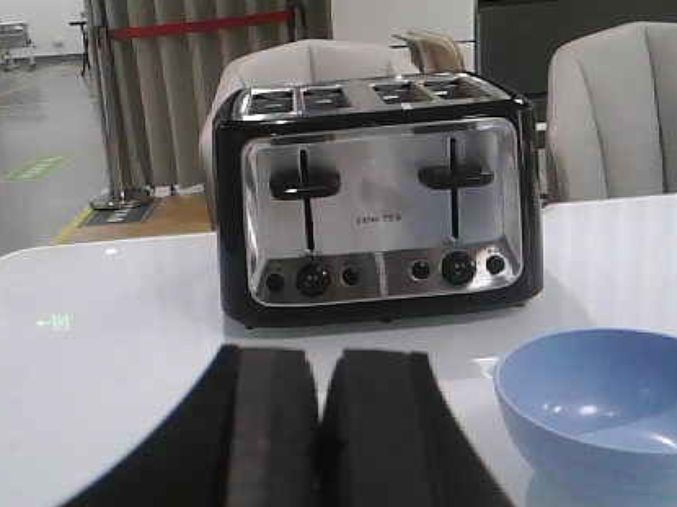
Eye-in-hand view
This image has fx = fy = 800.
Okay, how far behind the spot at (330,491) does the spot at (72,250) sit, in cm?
84.1 centimeters
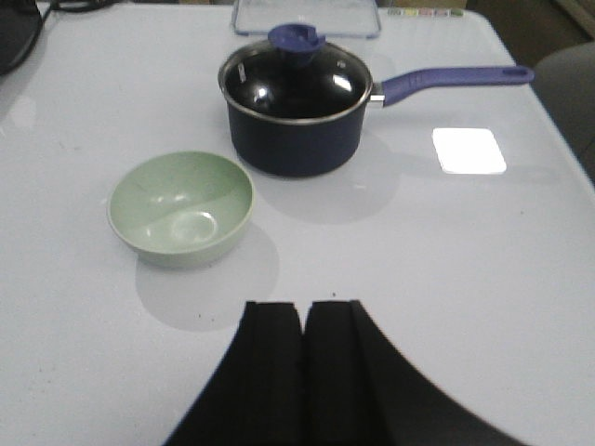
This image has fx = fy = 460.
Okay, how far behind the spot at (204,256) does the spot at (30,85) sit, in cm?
22.5 centimeters
